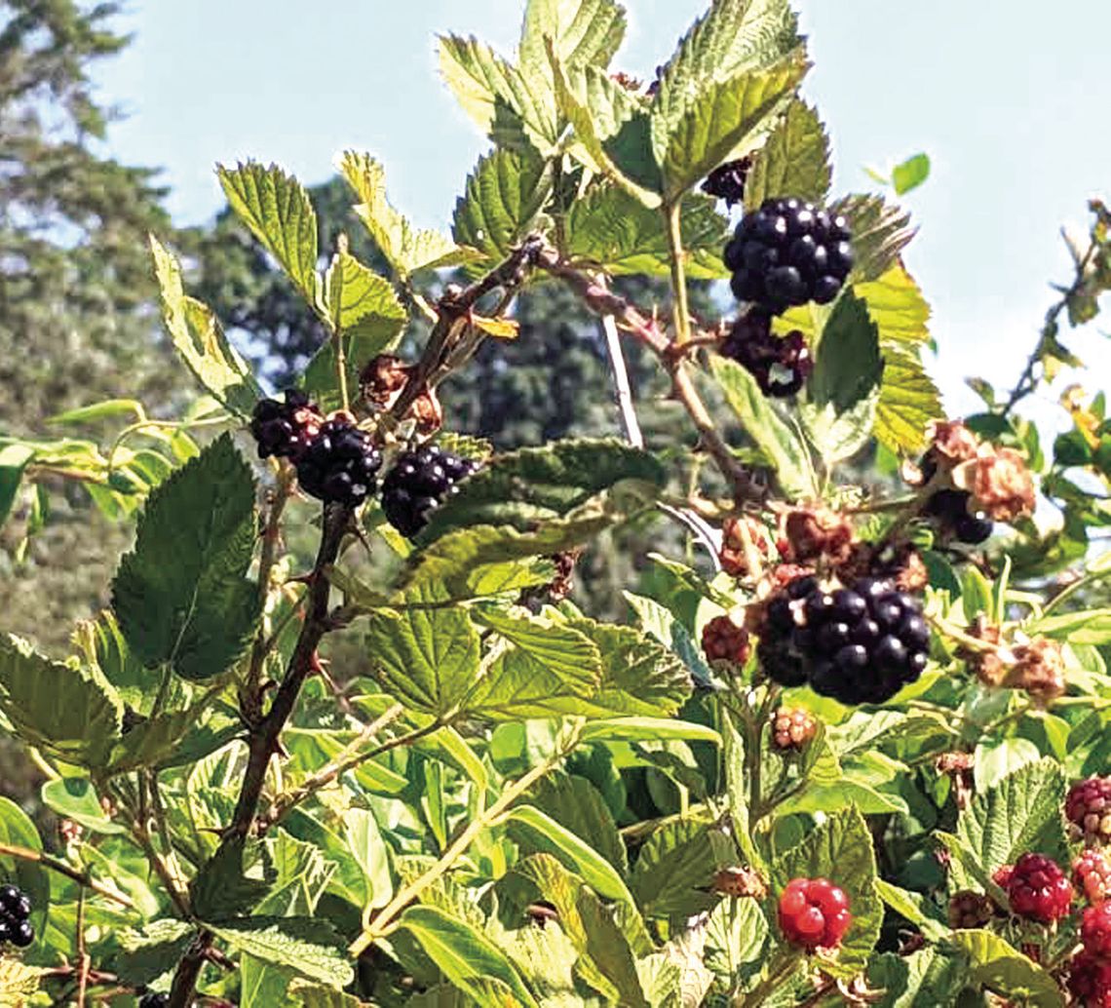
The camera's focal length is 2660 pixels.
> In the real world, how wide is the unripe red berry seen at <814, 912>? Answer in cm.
Around 1.3 centimeters across.
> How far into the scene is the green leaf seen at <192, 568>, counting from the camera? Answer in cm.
The depth is 46.9 centimeters.
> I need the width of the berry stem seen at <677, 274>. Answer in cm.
It measures about 0.2 centimeters.
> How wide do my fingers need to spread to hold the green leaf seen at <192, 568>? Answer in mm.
About 24 millimeters across.
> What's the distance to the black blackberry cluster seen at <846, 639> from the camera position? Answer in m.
0.391 meters.
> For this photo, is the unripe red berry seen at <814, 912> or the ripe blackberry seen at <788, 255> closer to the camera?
The ripe blackberry is in front.
